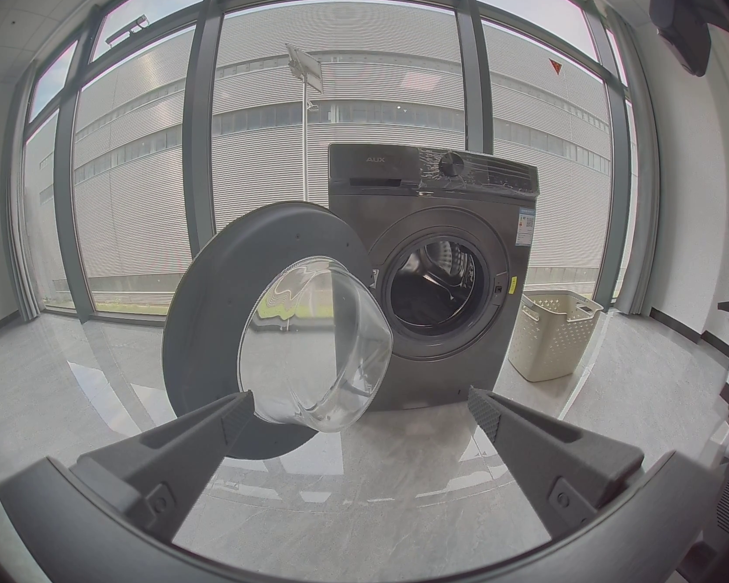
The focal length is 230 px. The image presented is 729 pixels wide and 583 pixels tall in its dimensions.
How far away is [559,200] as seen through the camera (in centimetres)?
114.9

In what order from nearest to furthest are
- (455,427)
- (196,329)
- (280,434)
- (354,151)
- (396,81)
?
(196,329), (280,434), (354,151), (455,427), (396,81)

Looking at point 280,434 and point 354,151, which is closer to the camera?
point 280,434

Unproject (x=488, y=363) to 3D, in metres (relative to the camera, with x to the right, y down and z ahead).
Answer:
(0.429, 0.255, 0.719)

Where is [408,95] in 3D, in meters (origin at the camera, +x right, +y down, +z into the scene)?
(0.240, -1.021, 0.933)

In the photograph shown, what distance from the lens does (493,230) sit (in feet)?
1.81

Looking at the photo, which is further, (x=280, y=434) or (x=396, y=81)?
(x=396, y=81)

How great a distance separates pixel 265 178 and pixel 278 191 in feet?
0.31

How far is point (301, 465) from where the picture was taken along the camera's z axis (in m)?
0.56

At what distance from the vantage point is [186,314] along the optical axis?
7.89 inches

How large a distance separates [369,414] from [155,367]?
1.07 metres

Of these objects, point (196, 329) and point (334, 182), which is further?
point (334, 182)

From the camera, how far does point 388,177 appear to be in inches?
18.74

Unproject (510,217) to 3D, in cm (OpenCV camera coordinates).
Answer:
(40.3, -19.8, 54.1)

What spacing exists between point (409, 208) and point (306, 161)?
78.9 centimetres

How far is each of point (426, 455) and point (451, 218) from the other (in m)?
0.69

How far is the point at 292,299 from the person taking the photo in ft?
1.01

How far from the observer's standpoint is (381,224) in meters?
0.53

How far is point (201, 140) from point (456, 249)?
128.8cm

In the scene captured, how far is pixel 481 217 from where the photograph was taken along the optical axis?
1.759 ft

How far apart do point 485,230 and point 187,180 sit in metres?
1.29

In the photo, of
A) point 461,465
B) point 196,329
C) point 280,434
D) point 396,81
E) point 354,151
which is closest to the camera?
point 196,329

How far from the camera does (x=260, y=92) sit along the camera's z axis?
2.828 ft
